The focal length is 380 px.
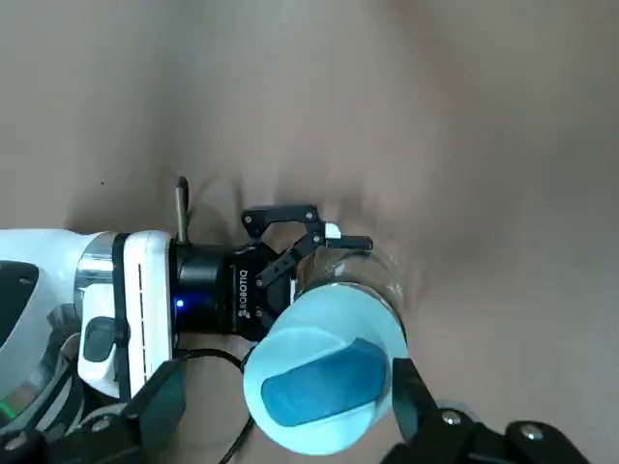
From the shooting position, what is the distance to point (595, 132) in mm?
314

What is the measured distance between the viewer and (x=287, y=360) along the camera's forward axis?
0.142 metres

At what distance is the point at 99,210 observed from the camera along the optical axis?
390 millimetres

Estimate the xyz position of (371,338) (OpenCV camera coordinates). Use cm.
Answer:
(2.4, 4.1, 14.5)

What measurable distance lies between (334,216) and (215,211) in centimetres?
11.8

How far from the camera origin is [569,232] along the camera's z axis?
0.318 metres

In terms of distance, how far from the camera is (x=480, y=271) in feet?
1.083

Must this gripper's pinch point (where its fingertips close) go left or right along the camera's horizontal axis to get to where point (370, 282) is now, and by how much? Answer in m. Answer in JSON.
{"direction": "right", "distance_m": 0.045}

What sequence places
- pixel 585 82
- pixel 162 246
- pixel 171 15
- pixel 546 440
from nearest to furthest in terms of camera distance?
pixel 546 440, pixel 162 246, pixel 585 82, pixel 171 15

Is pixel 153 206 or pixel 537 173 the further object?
pixel 153 206

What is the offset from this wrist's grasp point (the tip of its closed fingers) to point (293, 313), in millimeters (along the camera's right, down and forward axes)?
(1, -21, 3)

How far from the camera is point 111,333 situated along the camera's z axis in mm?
258

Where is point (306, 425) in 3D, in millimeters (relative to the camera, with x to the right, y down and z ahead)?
(-2, 73, 141)

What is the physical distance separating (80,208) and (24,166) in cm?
8.3

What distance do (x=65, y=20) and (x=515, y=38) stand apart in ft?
1.469

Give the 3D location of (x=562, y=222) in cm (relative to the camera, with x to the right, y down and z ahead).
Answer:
(21.6, -0.9, 31.9)

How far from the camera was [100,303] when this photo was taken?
0.270m

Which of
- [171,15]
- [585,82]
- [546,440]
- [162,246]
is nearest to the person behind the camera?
[546,440]

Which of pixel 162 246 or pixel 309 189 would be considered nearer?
pixel 162 246

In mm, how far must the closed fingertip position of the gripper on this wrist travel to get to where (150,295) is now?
112

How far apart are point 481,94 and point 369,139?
10.4 cm

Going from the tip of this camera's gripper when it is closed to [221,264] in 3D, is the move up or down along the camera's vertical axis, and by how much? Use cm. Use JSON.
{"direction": "up", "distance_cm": 3.0}

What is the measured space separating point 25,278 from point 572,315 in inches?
17.11

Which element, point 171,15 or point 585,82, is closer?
point 585,82

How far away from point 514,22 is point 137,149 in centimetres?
37.2

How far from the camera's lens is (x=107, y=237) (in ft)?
1.008

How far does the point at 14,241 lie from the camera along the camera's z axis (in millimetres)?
291
